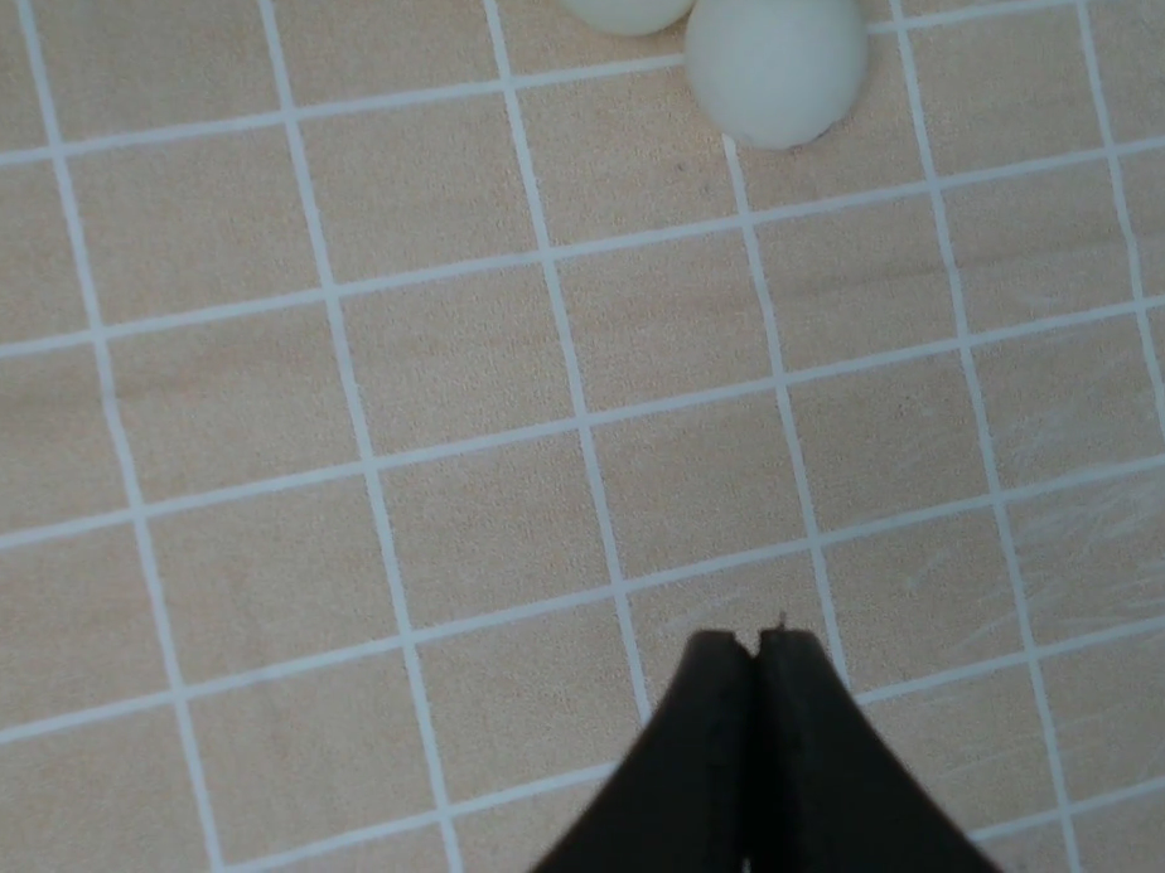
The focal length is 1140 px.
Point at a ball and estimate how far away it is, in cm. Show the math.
Position in the image: (776, 37)
Edge pixels: (685, 57), (868, 57)
Size in the image = 868 - 685 = 183 px
Physical size ≈ 3.9 cm
Depth = focal length * physical size / size in the image = 1140 * 3.9 / 183 = 24.3 cm
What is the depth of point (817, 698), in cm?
9.8
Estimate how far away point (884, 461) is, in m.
0.272
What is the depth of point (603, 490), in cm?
25.9
